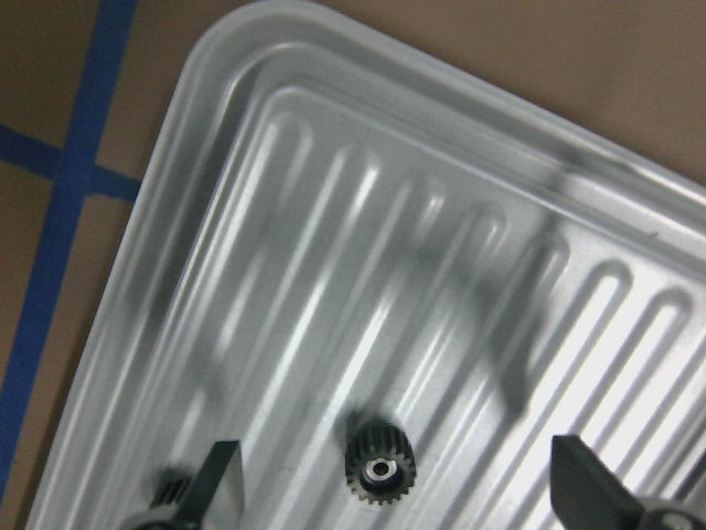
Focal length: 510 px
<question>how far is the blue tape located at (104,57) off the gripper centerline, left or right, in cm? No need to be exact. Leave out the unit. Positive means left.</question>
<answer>+8</answer>
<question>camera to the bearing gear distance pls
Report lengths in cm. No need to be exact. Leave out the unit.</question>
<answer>16</answer>
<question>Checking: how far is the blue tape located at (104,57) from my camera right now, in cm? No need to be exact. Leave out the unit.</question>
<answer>14</answer>
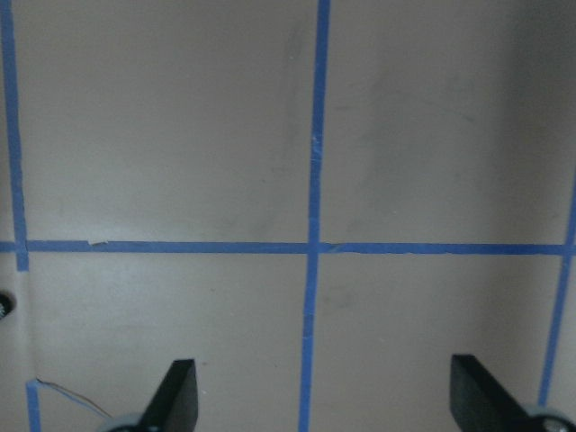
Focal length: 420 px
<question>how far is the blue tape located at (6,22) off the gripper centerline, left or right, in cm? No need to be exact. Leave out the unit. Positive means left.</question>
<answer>+23</answer>
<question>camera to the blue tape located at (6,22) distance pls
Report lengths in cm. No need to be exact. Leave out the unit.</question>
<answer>32</answer>
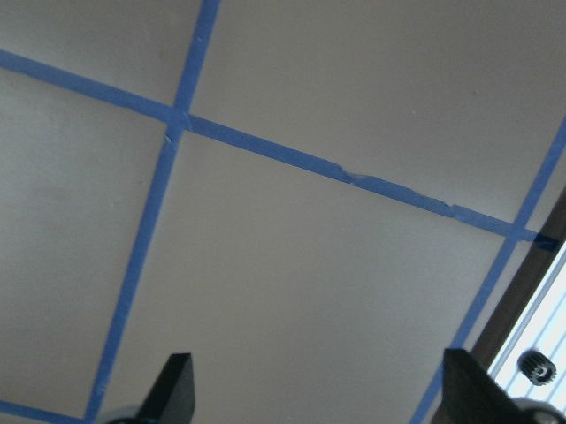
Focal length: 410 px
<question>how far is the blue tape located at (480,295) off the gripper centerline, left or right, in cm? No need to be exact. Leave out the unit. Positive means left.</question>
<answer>-13</answer>
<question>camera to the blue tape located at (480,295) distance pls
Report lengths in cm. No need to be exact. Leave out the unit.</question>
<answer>30</answer>
